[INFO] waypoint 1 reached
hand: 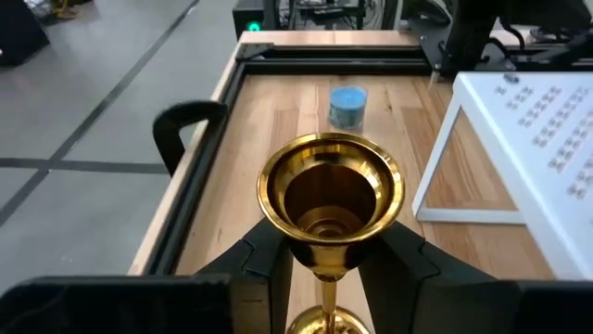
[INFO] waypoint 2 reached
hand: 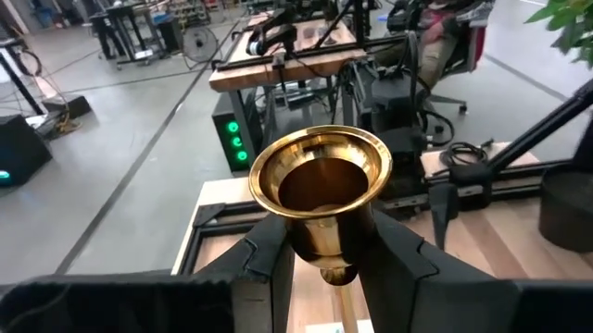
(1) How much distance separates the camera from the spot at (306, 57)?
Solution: The spot at (306, 57) sits about 151.0 cm away.
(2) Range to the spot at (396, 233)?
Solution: About 7.9 cm from the camera.
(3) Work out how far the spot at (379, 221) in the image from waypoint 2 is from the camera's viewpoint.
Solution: 8.7 cm, roughly.
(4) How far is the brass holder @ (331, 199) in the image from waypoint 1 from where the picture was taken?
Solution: The depth is 9.1 cm.
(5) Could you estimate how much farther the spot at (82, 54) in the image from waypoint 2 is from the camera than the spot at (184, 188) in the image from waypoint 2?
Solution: 324.0 cm, approximately.
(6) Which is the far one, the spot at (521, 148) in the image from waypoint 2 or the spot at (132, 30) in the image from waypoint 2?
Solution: It's the spot at (132, 30) in the image from waypoint 2.
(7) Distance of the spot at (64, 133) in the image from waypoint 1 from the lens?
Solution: The camera is 183.9 cm from the spot at (64, 133) in the image from waypoint 1.
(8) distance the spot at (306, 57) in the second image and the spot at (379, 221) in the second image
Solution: Estimated: 153.5 cm.
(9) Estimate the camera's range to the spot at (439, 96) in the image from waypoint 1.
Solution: Its depth is about 45.3 cm.
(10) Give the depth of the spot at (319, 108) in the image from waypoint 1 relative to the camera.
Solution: The spot at (319, 108) in the image from waypoint 1 sits about 44.2 cm away.
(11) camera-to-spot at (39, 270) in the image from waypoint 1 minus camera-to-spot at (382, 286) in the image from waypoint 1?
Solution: It's 111.5 cm farther away.
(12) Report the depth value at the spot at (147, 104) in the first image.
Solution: I'd say 202.2 cm.
